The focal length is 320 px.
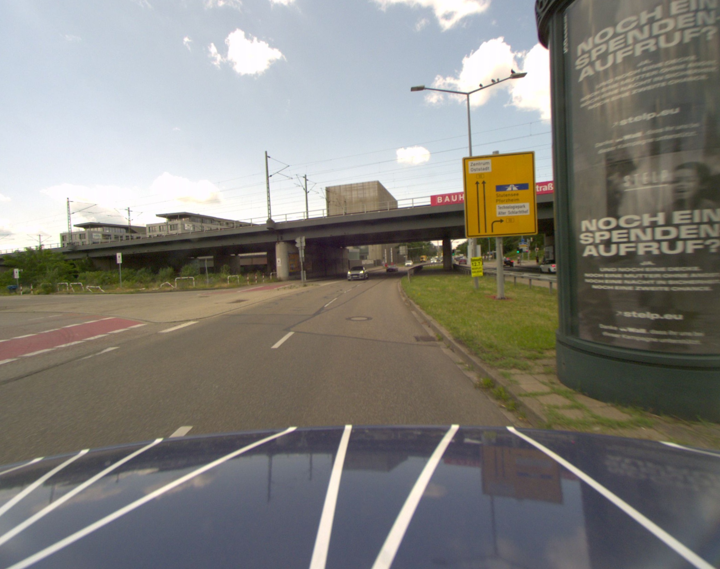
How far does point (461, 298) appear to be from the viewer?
12.9 metres

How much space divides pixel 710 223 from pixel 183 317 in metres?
12.6

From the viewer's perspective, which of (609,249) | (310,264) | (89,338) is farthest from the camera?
(310,264)

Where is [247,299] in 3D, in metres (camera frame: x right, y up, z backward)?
(-5.95, -0.80, -16.41)

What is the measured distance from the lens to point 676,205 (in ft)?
8.80

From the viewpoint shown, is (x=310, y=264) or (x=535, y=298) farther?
(x=310, y=264)

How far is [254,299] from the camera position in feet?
54.1

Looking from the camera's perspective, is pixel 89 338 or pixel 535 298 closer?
pixel 89 338

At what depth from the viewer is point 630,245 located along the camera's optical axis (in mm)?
2869

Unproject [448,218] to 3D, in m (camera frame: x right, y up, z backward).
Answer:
(8.62, 6.49, -31.07)

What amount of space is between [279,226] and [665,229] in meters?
36.0

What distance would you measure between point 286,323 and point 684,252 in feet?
27.7

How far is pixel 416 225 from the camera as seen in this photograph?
32367mm

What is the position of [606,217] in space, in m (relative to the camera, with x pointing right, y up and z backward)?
(2.26, 0.62, -2.96)

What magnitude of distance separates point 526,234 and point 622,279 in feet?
31.2

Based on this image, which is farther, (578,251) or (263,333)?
(263,333)

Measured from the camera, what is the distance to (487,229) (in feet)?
38.3

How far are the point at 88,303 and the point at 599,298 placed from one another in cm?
2491

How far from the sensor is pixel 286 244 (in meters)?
38.1

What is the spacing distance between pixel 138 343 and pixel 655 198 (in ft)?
29.9

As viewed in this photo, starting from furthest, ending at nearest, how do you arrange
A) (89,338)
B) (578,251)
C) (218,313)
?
(218,313), (89,338), (578,251)

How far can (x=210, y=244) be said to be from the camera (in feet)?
142

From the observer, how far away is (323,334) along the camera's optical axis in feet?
25.6
